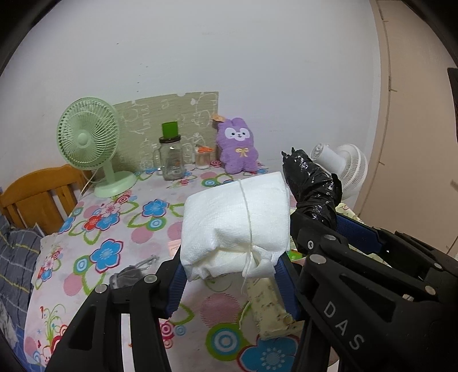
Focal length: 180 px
Operator: Is the green fan farther from or closer to the camera than the purple plush bunny? State which.
Robot: closer
Operator: Is the purple plush bunny broader than 20 cm?
Robot: No
Operator: Left or right: in which direction does the green fan need to move to be horizontally centred, with the camera kept still?
Robot: right
Operator: Which way, left or right, should the green fan be dragged across the image to reach the purple plush bunny?
Robot: right
